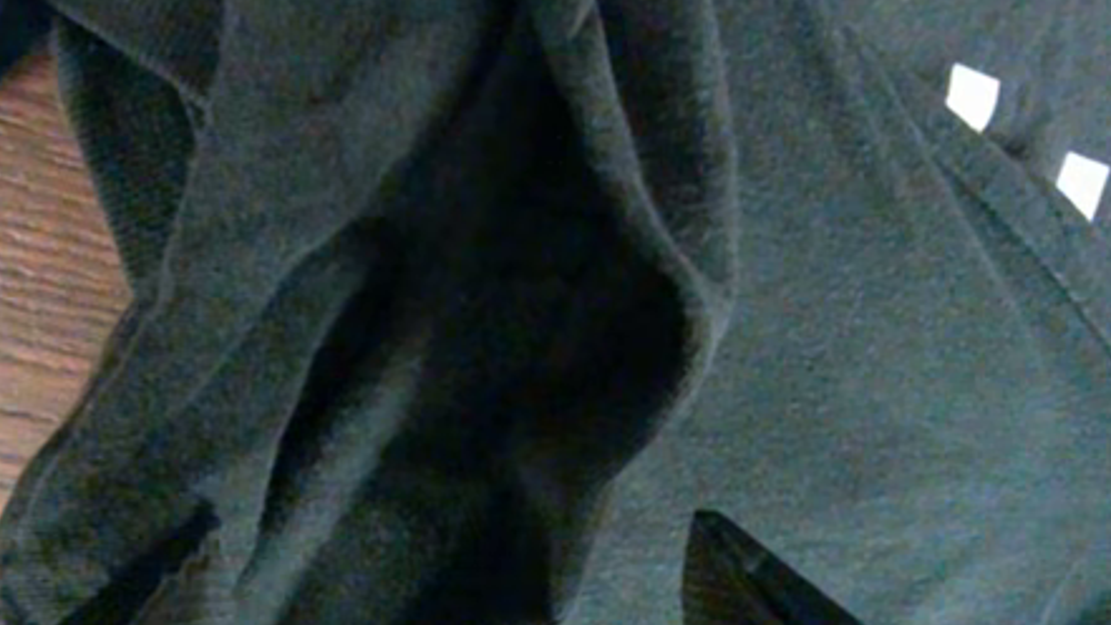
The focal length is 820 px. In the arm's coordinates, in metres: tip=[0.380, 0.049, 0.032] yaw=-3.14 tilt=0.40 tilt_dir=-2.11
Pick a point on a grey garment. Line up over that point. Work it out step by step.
Grey garment: pixel (608, 275)
Spot straight below the gripper: (411, 461)
Offset right in the picture: about 0.030 m
Offset up in the picture: about 0.029 m
Picture right, in the arm's axes = (cos(yaw), sin(yaw)) = (cos(-3.14), sin(-3.14)) = (-1.000, -0.002)
Picture up, in the arm's axes = (-sin(yaw), cos(yaw)) = (0.002, -1.000)
Move = offset right * picture right + offset up * picture up = 0.030 * (-1.000, -0.002) + 0.029 * (0.002, -1.000) = (-0.030, -0.029) m
New position = tip + move = (0.380, 0.049) + (-0.030, -0.029) = (0.350, 0.020) m
Length of the move = sqrt((-0.030)^2 + (-0.029)^2) = 0.042 m
Lined up before the move (within 0.02 m)? 0.042 >= 0.02, so no
